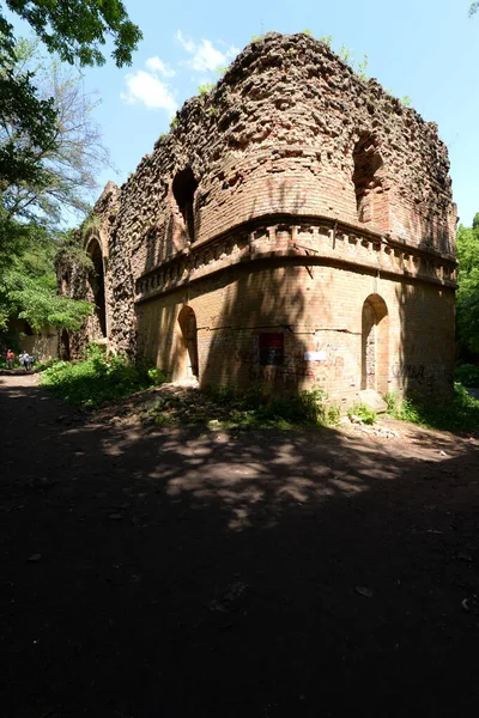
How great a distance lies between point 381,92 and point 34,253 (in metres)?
14.5

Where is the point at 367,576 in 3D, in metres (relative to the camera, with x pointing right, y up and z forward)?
(0.98, -1.68, 2.79)

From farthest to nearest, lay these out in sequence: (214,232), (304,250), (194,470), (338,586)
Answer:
(214,232) → (304,250) → (194,470) → (338,586)

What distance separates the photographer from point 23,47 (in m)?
13.4

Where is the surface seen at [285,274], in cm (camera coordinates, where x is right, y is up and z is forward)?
(97, 177, 757)

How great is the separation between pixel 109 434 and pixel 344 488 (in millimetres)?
4550

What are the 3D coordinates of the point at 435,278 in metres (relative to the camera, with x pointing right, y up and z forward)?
(5.75, 2.37, 10.62)

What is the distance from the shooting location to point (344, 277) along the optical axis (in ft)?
26.4

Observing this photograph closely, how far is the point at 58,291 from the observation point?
24938 millimetres

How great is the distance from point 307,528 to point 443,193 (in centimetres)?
1190

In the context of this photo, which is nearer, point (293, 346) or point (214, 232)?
point (293, 346)

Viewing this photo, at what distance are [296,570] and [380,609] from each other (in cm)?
65

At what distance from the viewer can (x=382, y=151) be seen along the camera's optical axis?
9406 mm

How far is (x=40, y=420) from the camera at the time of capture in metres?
8.54

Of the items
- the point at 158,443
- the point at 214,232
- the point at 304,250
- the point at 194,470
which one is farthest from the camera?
the point at 214,232

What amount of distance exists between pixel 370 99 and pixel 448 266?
17.4 ft

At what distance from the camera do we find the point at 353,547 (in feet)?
10.5

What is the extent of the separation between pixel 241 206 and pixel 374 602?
7702 millimetres

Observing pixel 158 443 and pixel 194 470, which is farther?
pixel 158 443

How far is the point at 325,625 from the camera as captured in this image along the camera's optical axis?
2.28 meters

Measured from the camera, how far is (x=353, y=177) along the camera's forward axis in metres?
10.0

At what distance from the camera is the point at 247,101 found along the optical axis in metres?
8.20

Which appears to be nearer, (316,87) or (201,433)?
(201,433)
